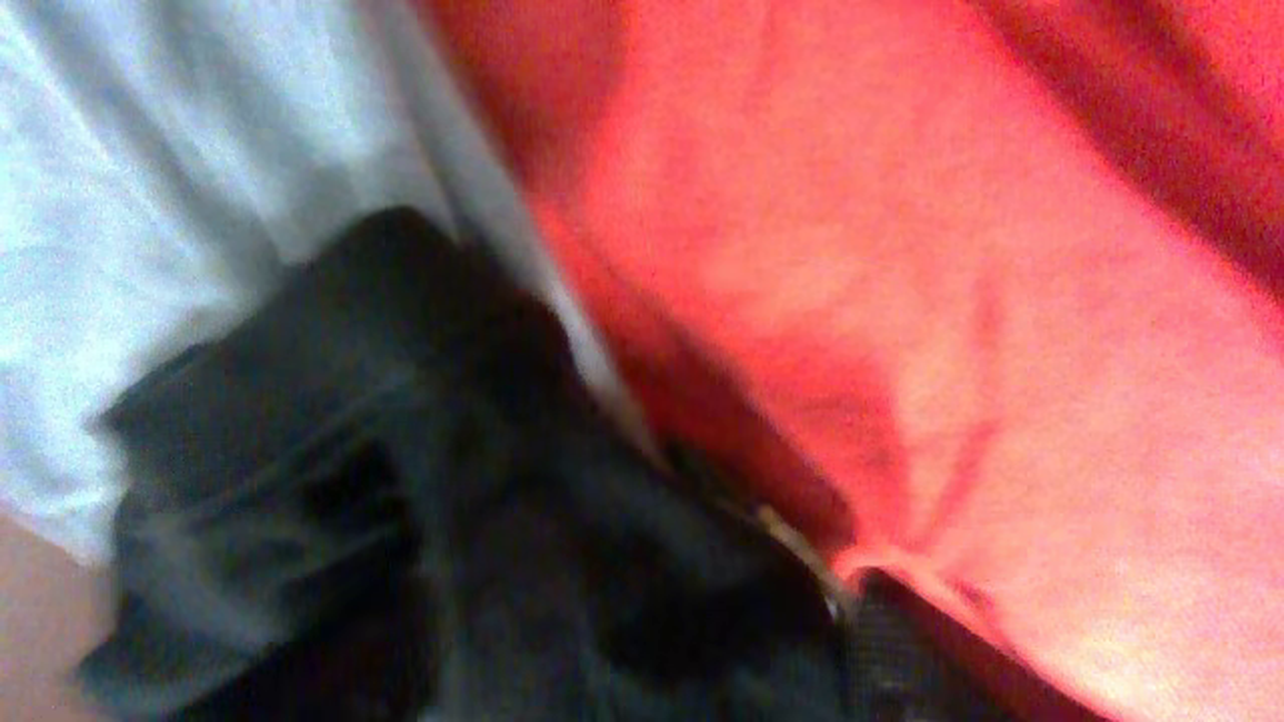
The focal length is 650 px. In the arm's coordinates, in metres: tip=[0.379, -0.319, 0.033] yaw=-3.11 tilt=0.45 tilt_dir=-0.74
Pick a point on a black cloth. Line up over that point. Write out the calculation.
Black cloth: pixel (412, 552)
Going straight down, the gripper lands at: (635, 597)
Error right in the picture ≈ -0.033 m
Error up in the picture ≈ 0.005 m
Picture right, in the arm's axes = (cos(yaw), sin(yaw)) = (cos(-3.11), sin(-3.11)) = (-1.000, -0.032)
Picture up, in the arm's axes = (-sin(yaw), cos(yaw)) = (0.032, -1.000)
Move = error right × picture right + error up × picture up = -0.033 × (-1.000, -0.032) + 0.005 × (0.032, -1.000) = (0.033, -0.004) m
Goal = tip + move = (0.379, -0.319) + (0.033, -0.004) = (0.412, -0.323) m
Length of the move = √(0.033² + (-0.004)²) = 0.033 m
Lined up before moving (within 0.02 m)? 0.033 ≥ 0.02, so no
